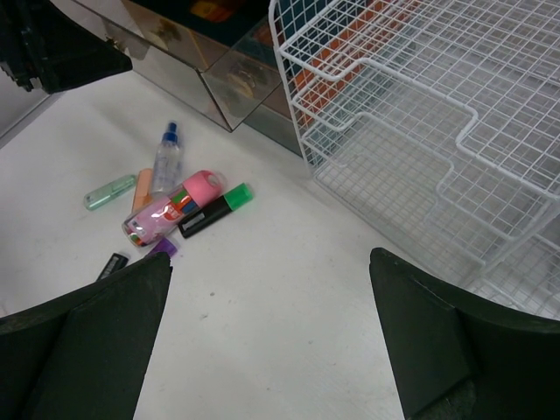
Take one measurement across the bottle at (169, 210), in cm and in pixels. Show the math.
True size ≈ 13.2 cm
Endpoints: (129, 236), (219, 180)
Size in the image = √((219 − 129)² + (236 − 180)²) = 106 px
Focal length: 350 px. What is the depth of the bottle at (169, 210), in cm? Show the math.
Distance = focal length × true size / size in the image = 350 × 13.2 / 106 = 43.6 cm
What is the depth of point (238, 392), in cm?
35.8
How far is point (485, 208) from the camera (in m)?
0.375
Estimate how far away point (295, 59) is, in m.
0.258
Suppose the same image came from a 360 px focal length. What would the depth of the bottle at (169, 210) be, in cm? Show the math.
Distance = focal length × true size / size in the image = 360 × 13.2 / 106 = 44.8 cm
